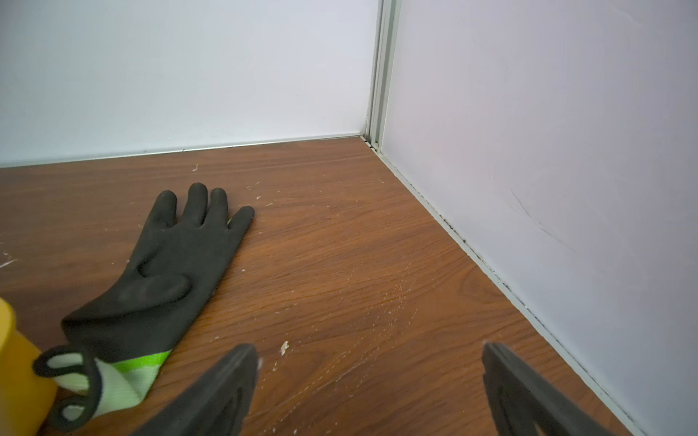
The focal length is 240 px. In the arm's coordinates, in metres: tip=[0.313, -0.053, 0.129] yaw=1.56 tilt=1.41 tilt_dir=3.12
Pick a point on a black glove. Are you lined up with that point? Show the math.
Black glove: pixel (177, 263)
Going straight down, the gripper lands: below the image
Offset right in the image ≈ -0.182 m
Offset up in the image ≈ 0.121 m
Image right, in the arm's axes = (cos(yaw), sin(yaw)) = (cos(1.56), sin(1.56)) = (0.011, 1.000)
Image up, in the arm's axes = (-sin(yaw), cos(yaw)) = (-1.000, 0.011)
Move = offset right · image right + offset up · image up = -0.182 · (0.011, 1.000) + 0.121 · (-1.000, 0.011) = (-0.123, -0.181) m
New position = tip + move = (0.313, -0.053) + (-0.123, -0.181) = (0.190, -0.234) m
Length of the move = √((-0.123)² + (-0.181)²) = 0.219 m
Lined up (within 0.02 m)? 0.219 ≥ 0.02, so no
